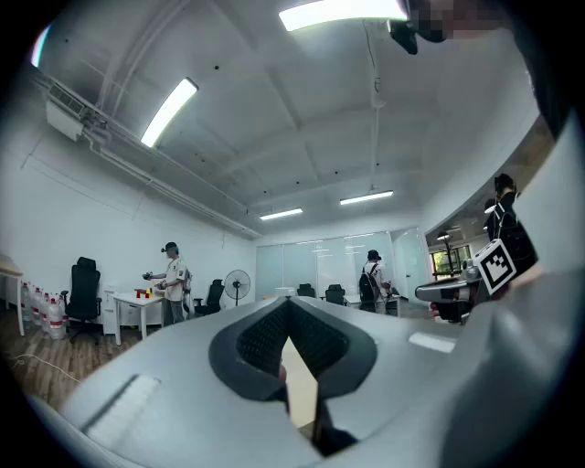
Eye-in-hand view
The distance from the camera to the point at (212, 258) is 357.3 centimetres.
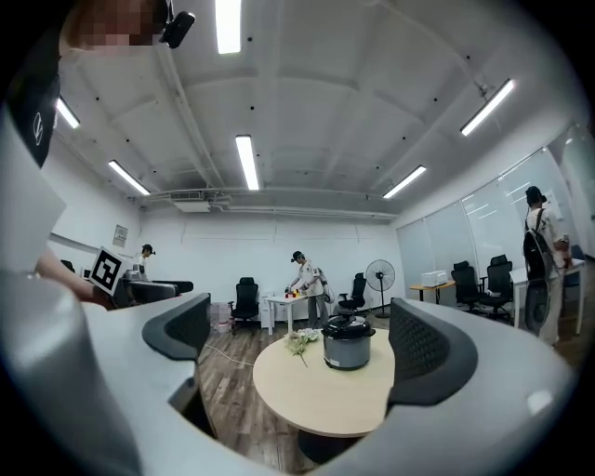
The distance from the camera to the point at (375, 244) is 414.7 centimetres.
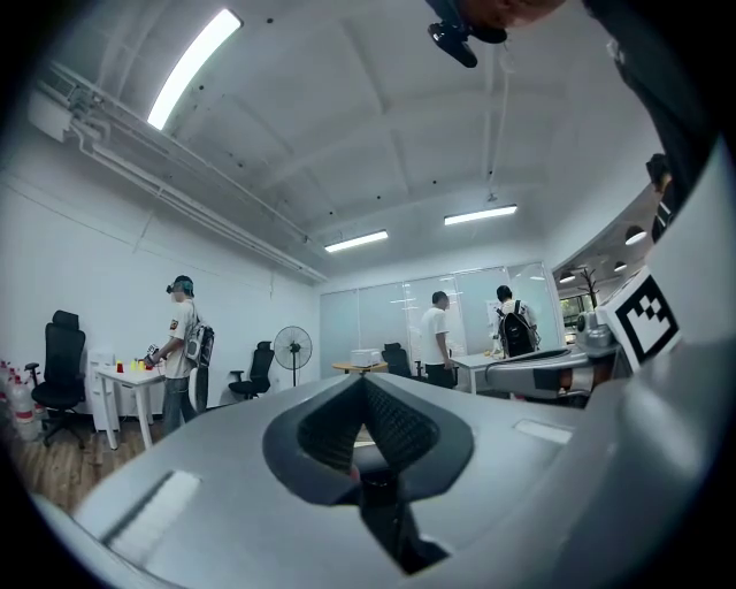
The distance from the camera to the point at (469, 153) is 215.5 centimetres.
